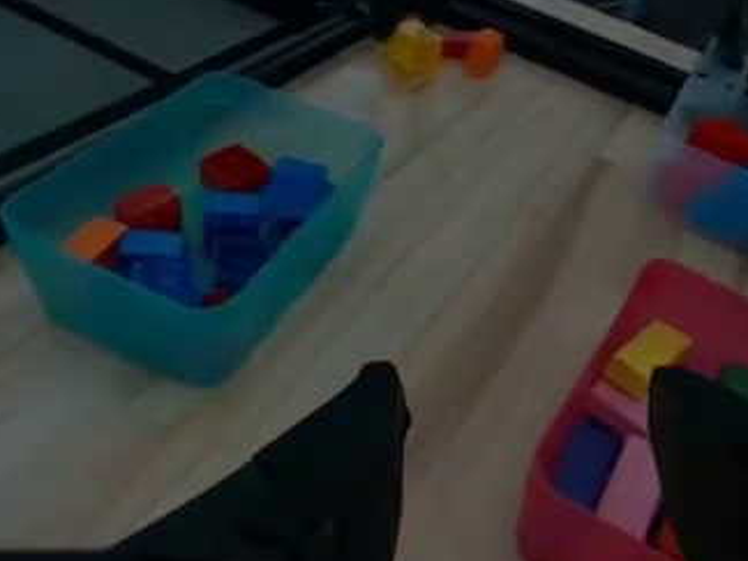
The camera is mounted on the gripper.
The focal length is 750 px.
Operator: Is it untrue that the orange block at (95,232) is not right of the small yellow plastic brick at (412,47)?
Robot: no
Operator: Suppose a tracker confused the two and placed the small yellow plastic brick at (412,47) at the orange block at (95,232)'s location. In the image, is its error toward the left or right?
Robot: left
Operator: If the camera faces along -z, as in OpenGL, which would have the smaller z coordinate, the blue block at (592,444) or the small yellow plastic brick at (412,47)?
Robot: the small yellow plastic brick
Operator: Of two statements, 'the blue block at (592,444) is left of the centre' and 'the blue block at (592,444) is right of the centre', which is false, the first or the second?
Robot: the first
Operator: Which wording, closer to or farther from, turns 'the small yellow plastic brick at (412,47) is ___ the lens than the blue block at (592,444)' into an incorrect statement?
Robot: closer to
